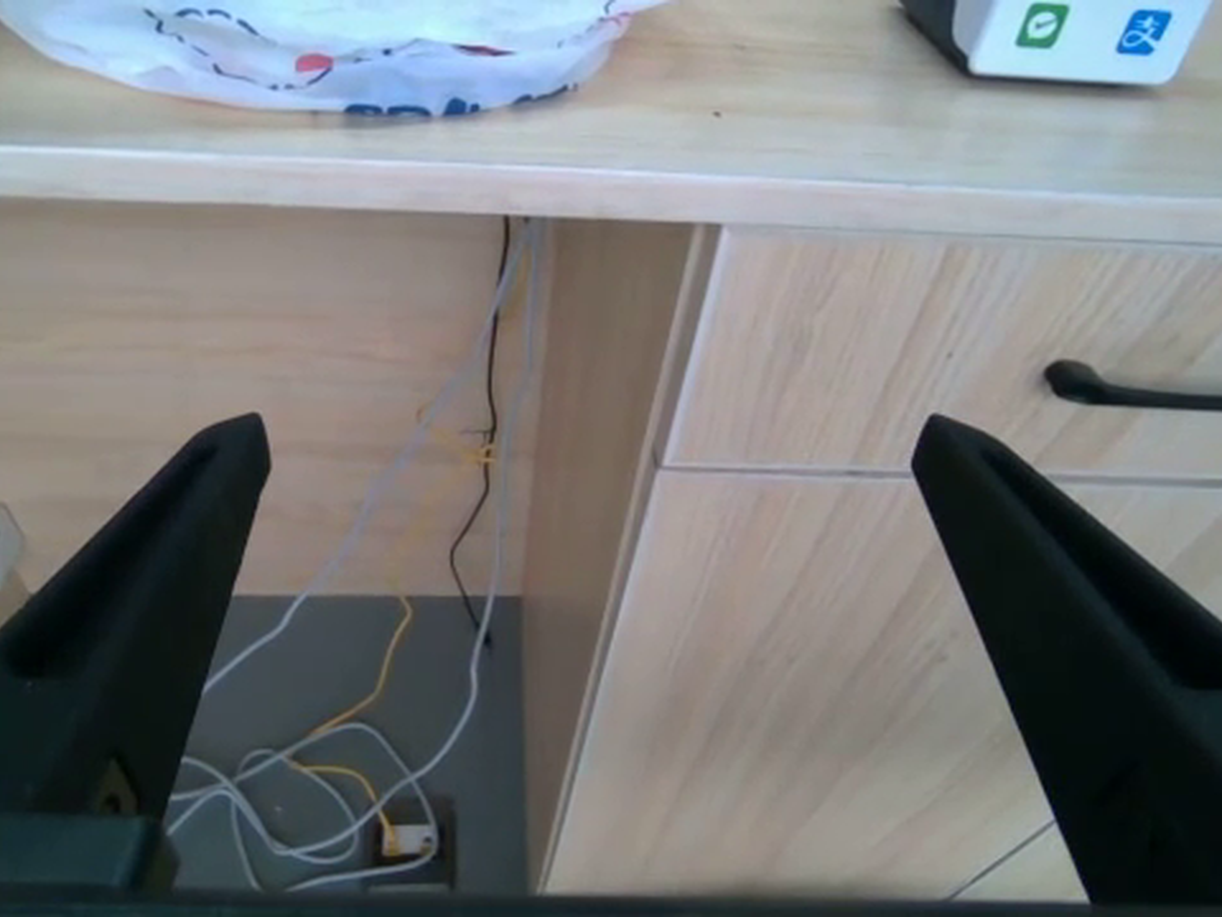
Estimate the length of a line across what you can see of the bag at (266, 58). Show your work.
Real span ≈ 20.6 cm
Endpoints: (52, 58), (607, 58)
Span in the image = 607 - 52 = 555 px
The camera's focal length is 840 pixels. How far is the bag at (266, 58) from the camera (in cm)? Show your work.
Distance = focal length * real span / span in the image = 840 * 20.6 / 555 = 31.2 cm
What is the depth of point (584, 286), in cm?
59.8
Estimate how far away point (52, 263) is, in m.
0.840
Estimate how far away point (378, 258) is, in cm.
83.7
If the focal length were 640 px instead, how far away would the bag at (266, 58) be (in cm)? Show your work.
Distance = focal length * real span / span in the image = 640 * 20.6 / 555 = 23.8 cm
